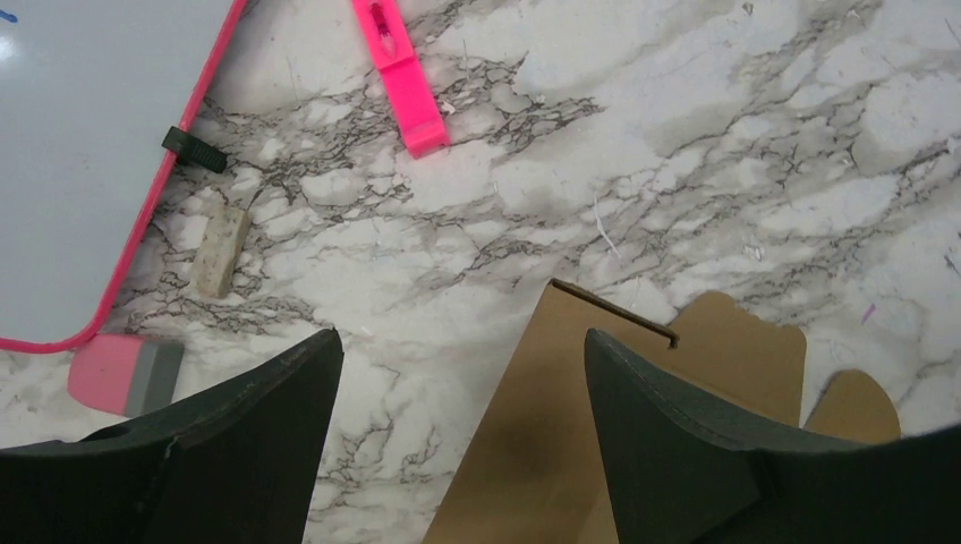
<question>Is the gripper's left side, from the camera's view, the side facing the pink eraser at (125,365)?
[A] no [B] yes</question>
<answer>B</answer>
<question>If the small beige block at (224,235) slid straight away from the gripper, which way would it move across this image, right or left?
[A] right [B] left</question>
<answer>B</answer>
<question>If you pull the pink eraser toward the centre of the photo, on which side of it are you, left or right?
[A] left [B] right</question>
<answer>B</answer>
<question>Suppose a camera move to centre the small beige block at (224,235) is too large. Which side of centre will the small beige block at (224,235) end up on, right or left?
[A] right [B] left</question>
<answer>A</answer>
